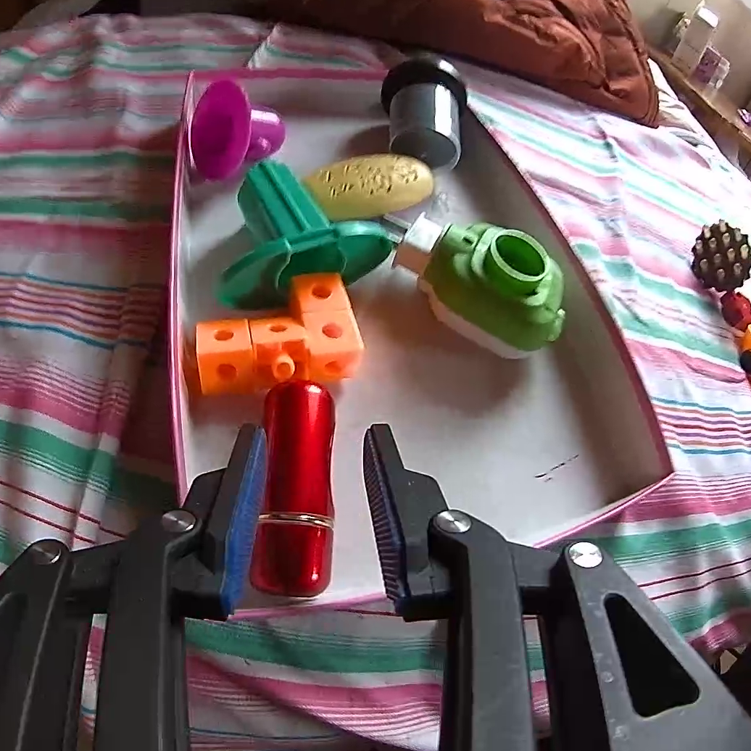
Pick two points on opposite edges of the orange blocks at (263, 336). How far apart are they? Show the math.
Real size ≈ 5.9 cm
Opposite edges: (195, 346), (356, 324)
Size in the image = √((356 − 195)² + (346 − 324)²) = 162 px
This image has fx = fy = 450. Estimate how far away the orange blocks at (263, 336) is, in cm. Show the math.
Depth = focal length × real size ÷ size in the image = 450 × 5.9 ÷ 162 = 16.4 cm
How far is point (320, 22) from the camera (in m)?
0.377
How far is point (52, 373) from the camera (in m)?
0.160
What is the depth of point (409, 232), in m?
0.187
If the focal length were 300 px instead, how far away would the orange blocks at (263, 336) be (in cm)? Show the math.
Depth = focal length × real size ÷ size in the image = 300 × 5.9 ÷ 162 = 10.9 cm
